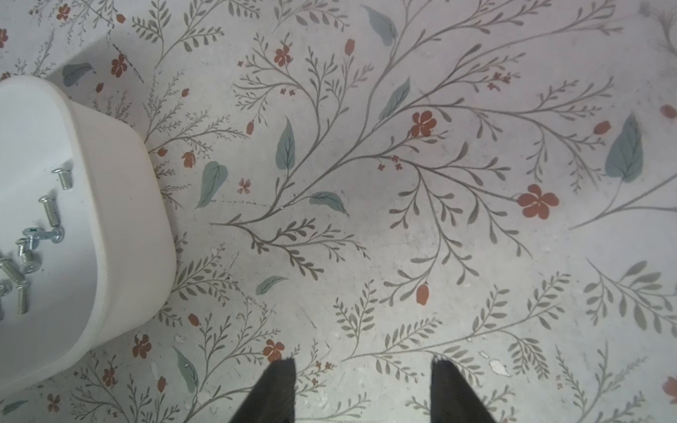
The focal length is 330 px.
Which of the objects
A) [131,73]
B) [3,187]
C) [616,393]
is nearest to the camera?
[616,393]

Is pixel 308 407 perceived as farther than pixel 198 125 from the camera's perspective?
No

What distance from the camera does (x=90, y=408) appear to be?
0.880 feet

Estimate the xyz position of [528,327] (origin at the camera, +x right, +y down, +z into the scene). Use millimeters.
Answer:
(103, 58, 176)

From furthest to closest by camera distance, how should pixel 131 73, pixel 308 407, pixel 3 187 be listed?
1. pixel 3 187
2. pixel 131 73
3. pixel 308 407

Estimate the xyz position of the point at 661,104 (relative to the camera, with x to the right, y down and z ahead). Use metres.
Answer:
(0.168, -0.051, 0.158)

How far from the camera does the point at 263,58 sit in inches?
9.05

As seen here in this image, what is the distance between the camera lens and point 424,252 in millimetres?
194

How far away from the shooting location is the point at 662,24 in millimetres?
157

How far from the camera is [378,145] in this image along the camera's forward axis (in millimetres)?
204

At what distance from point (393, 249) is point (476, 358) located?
72 mm

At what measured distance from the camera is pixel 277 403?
83mm

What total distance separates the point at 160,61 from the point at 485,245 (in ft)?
0.862

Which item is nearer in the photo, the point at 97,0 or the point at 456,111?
the point at 456,111

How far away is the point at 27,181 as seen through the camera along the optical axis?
0.939 feet

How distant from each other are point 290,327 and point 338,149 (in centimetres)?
11.1

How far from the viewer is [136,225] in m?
0.207

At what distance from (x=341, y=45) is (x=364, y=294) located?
0.490 feet

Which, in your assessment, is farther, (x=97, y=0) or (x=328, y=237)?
(x=97, y=0)

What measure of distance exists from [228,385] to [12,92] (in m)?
0.215

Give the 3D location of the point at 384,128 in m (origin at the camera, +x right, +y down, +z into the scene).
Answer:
(0.030, -0.049, 0.203)

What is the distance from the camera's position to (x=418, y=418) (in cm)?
19.4

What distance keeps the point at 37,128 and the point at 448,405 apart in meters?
0.304
